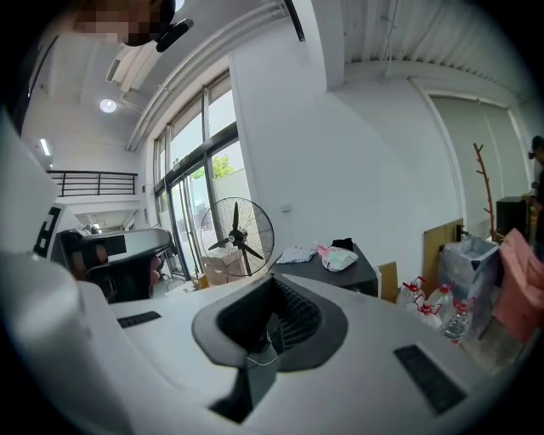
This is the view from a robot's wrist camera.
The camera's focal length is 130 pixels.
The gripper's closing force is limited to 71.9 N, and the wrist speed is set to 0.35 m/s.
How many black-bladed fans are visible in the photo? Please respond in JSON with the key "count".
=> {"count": 1}
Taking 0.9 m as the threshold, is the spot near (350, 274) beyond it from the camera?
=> No
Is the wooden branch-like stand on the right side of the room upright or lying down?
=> Upright
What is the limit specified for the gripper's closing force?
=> The gripper's closing force is limited to 71.9 N.
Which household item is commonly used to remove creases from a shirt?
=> A clothes iron
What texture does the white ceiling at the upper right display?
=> Ridged, with parallel lines
